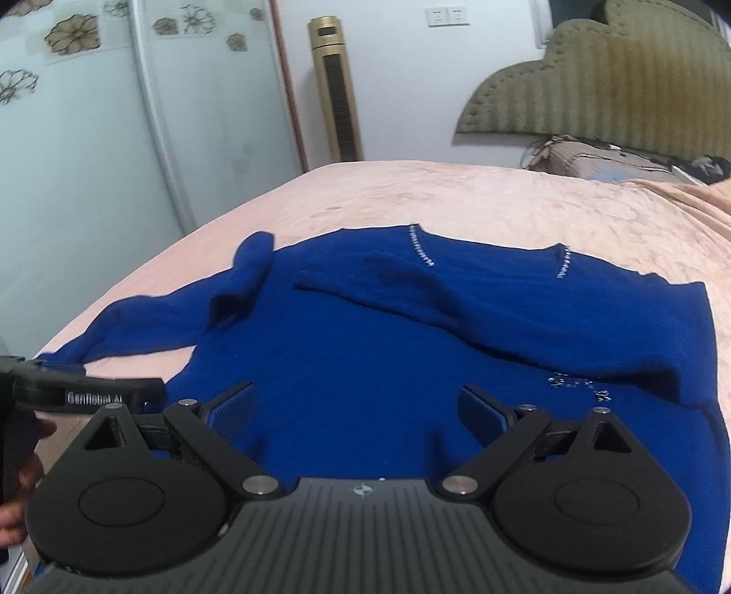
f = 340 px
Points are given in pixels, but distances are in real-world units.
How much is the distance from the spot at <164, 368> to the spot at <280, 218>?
35.7 centimetres
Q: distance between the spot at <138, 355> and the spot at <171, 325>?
5.5 centimetres
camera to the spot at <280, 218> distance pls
57.5 centimetres
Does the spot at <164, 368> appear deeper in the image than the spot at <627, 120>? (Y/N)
N
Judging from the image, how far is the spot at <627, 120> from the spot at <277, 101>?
157.2 centimetres
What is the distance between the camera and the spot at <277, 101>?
132.4 centimetres
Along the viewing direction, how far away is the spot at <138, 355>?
31.8 centimetres
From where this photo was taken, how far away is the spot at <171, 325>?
33.0 centimetres
